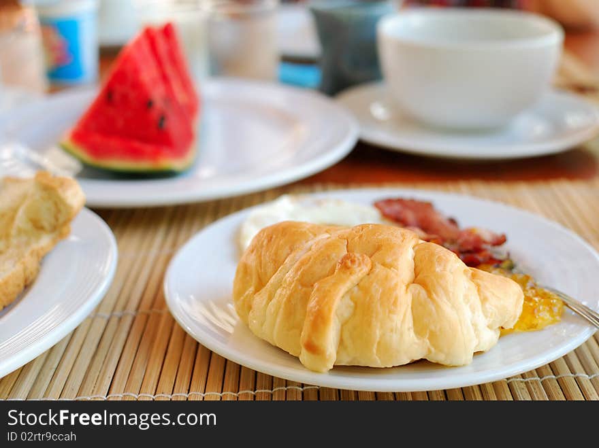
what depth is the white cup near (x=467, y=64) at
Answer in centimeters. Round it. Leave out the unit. 66
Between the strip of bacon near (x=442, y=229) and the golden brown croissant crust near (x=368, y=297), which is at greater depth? strip of bacon
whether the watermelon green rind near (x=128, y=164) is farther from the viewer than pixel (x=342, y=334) Yep
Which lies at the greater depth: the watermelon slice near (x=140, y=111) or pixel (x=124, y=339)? watermelon slice near (x=140, y=111)
